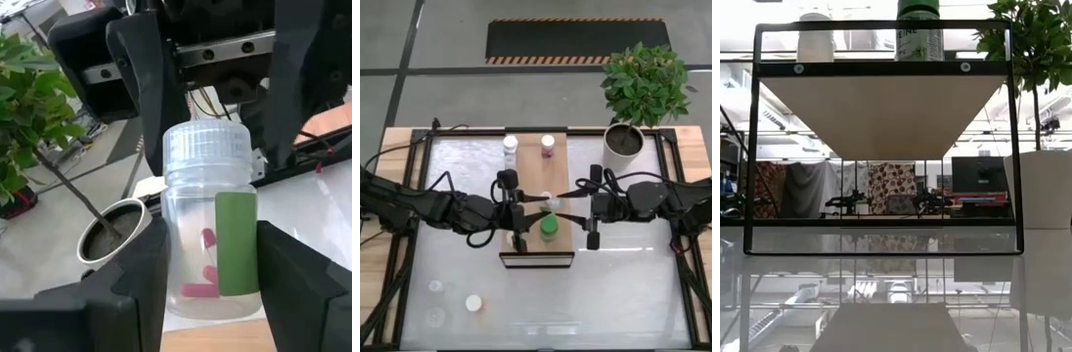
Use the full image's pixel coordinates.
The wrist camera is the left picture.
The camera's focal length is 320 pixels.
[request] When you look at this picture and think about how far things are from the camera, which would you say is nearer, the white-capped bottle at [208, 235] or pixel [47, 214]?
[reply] Pretty sure it's the white-capped bottle at [208, 235].
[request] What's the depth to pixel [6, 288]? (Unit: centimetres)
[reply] Depth: 257.8 centimetres.
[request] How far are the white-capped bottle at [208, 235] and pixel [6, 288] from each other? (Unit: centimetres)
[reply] Straight line: 298.1 centimetres.
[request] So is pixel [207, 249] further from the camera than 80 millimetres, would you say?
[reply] yep
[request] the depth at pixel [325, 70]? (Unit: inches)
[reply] That's 5.2 inches.
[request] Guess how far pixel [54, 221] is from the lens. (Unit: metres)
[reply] That's 3.060 metres.
